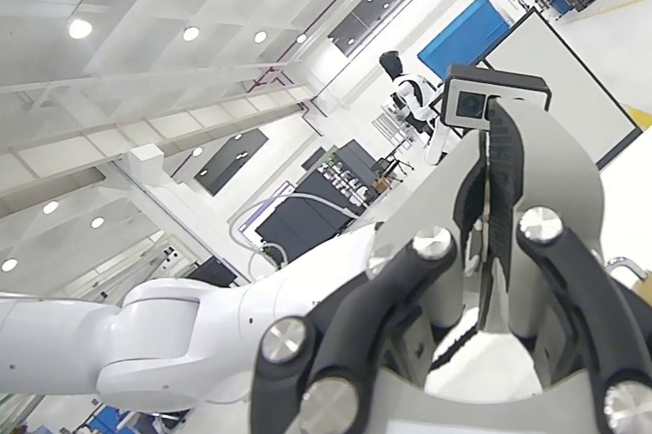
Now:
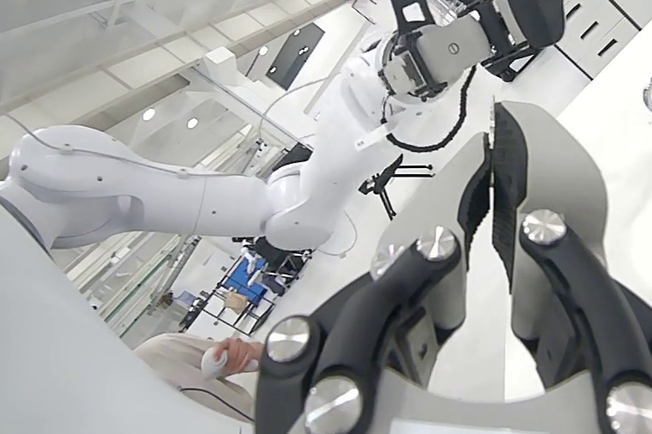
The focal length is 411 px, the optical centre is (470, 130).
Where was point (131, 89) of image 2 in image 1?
[38, 178]
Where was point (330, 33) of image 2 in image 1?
[274, 140]
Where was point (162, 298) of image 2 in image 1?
[13, 431]
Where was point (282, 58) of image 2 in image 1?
[216, 162]
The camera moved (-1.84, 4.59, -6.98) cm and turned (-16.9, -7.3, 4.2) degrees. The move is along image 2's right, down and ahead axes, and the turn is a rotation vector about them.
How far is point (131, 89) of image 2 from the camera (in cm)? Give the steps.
In image 1: (38, 178)
Lens distortion: too large to triangulate
Depth by eye ≈ 392.1 cm
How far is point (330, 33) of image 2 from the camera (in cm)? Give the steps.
In image 1: (274, 140)
Lens distortion: small
Corrected for the turn = (274, 140) rotated by (16.9, 7.3, -4.2) degrees = (327, 31)
Shift in x = 327 − 330 = -3 px, too small to triangulate
Depth by eye ≈ 599.5 cm
